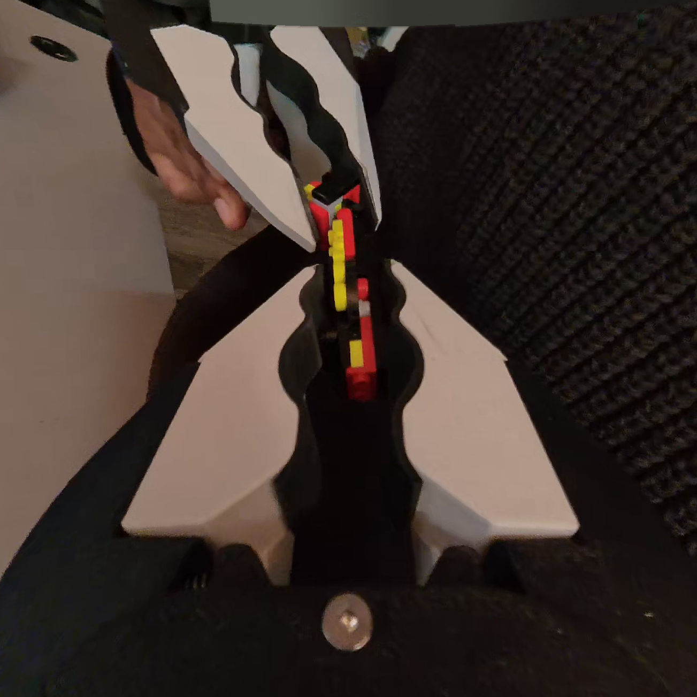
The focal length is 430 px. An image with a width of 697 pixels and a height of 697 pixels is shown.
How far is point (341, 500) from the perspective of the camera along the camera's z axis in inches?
7.10

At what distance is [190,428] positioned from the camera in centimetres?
8.2

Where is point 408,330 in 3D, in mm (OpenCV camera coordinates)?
(15, -5, 106)

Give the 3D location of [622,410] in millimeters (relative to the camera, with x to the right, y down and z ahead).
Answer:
(73, 16, 114)

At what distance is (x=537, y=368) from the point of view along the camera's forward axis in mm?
133

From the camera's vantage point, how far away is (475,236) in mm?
157

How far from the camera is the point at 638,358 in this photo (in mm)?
112

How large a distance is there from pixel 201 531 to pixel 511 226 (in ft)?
0.424

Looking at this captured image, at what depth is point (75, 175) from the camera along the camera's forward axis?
0.286m

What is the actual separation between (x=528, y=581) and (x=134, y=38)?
20.0 centimetres

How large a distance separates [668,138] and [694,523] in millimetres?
94

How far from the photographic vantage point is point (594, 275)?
120 millimetres

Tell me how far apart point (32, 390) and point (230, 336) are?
0.139 metres

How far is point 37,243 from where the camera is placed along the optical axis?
23.7 cm

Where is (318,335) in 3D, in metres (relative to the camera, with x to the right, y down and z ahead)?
(-0.008, -0.004, 0.125)

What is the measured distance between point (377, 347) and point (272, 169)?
7.5 centimetres

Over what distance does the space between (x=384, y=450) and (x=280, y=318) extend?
0.309 feet

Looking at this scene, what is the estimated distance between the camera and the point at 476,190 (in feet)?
0.514
